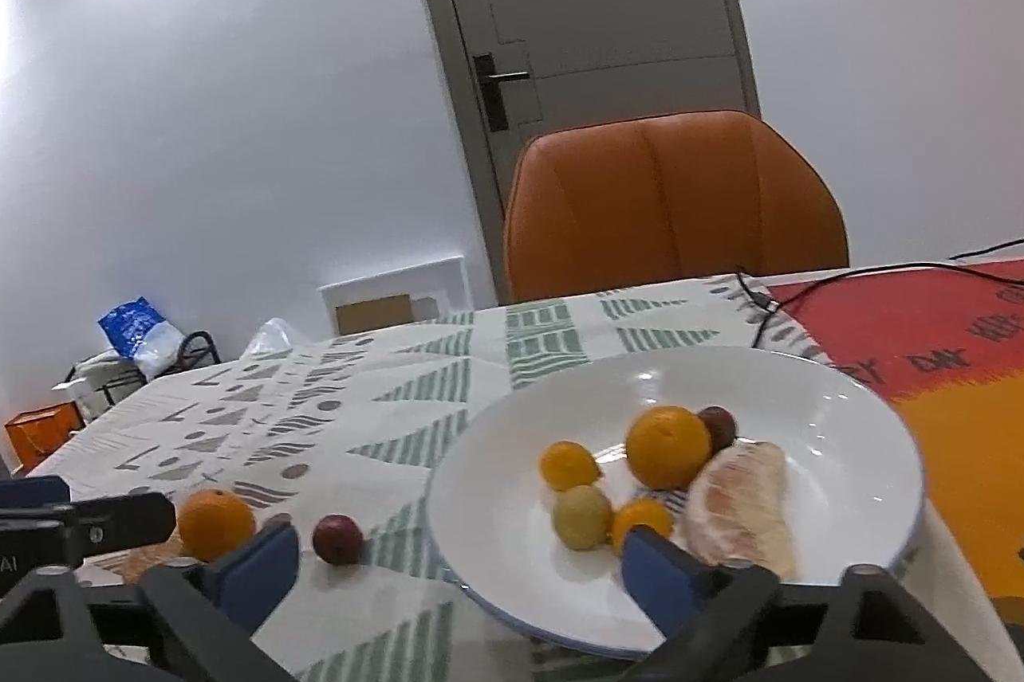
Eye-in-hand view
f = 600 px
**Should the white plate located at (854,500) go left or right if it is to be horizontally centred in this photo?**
Left.

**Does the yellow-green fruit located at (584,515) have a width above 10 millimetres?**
Yes.

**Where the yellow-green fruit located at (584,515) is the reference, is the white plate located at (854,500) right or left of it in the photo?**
Right.

